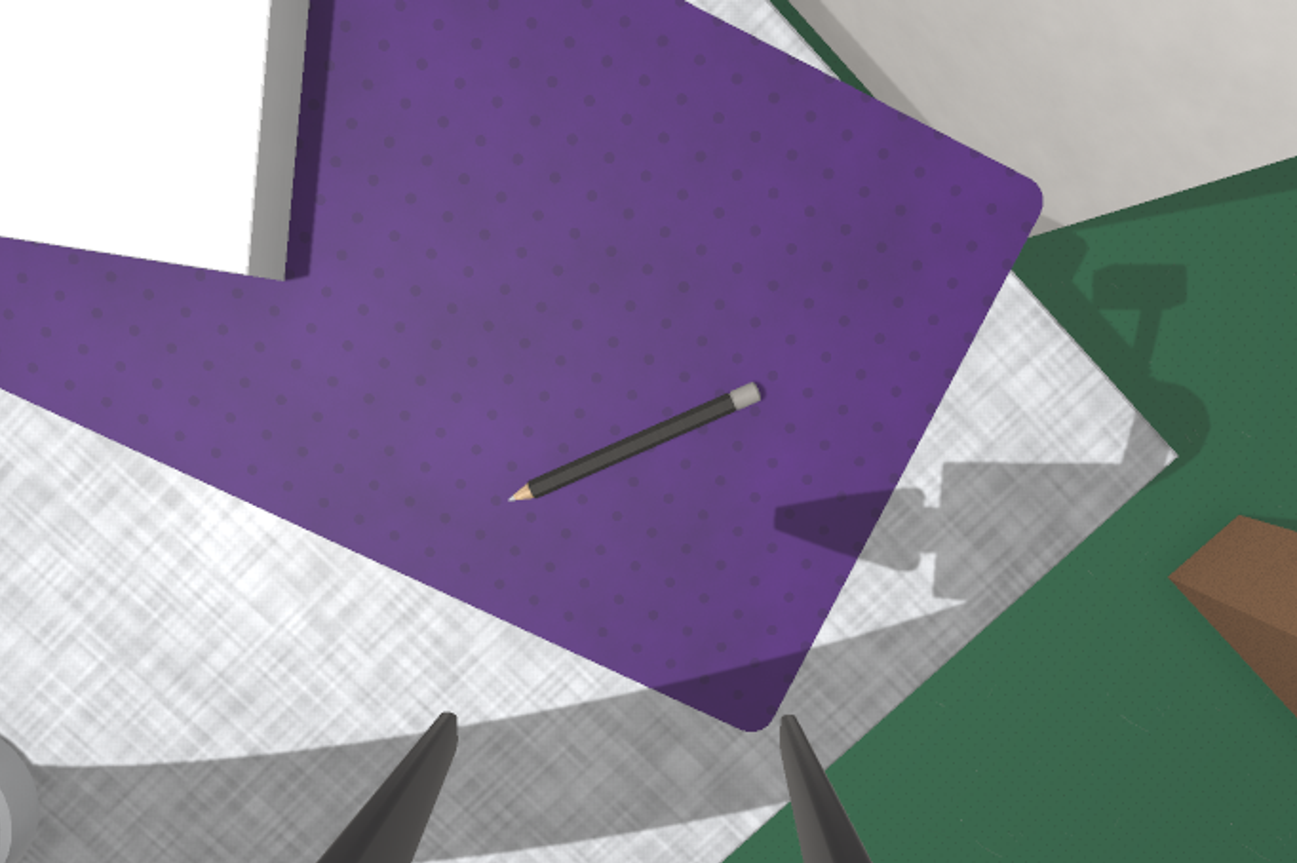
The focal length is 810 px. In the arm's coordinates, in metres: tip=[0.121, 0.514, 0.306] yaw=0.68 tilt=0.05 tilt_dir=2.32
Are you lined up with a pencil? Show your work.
Pencil: pixel (639, 441)
Where the gripper would land: (646, 522)
Gap right in the image ~ -0.003 m
Gap up in the image ~ 0.040 m
Image right, in the arm's axes = (cos(yaw), sin(yaw)) = (cos(0.68), sin(0.68)) = (0.778, 0.629)
Image up, in the arm's axes = (-sin(yaw), cos(yaw)) = (-0.629, 0.778)
Move = gap right * image right + gap up * image up = -0.003 * (0.778, 0.629) + 0.040 * (-0.629, 0.778) = (-0.027, 0.029) m
Target = tip + move = (0.121, 0.514) + (-0.027, 0.029) = (0.094, 0.543) m
Distance to move = sqrt((-0.027)**2 + 0.029**2) = 0.040 m
Lined up (within 0.02 m)? 0.040 >= 0.02, so no
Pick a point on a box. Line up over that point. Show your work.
Box: pixel (109, 124)
Where the gripper would land: (646, 522)
Gap right in the image ~ -0.219 m
Gap up in the image ~ 0.172 m
Image right, in the arm's axes = (cos(yaw), sin(yaw)) = (cos(0.68), sin(0.68)) = (0.778, 0.629)
Image up, in the arm's axes = (-sin(yaw), cos(yaw)) = (-0.629, 0.778)
Move = gap right * image right + gap up * image up = -0.219 * (0.778, 0.629) + 0.172 * (-0.629, 0.778) = (-0.279, -0.004) m
Target = tip + move = (0.121, 0.514) + (-0.279, -0.004) = (-0.158, 0.510) m
Distance to move = sqrt((-0.279)**2 + (-0.004)**2) = 0.279 m
Lined up already (within 0.02 m)? 0.279 >= 0.02, so no
